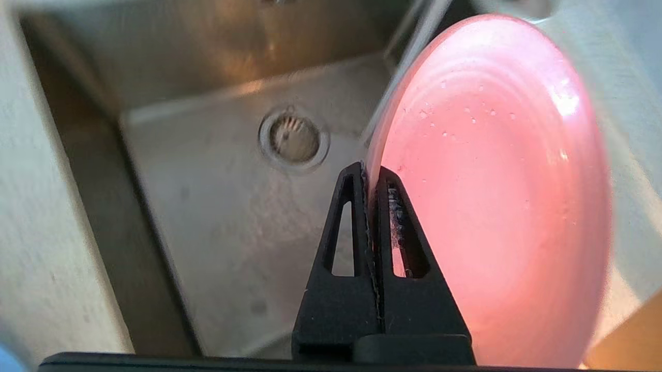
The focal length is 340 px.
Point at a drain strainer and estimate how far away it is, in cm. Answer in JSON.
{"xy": [292, 137], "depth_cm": 53.4}
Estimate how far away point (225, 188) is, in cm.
48.0
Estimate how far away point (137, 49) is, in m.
0.38
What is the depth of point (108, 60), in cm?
37.2
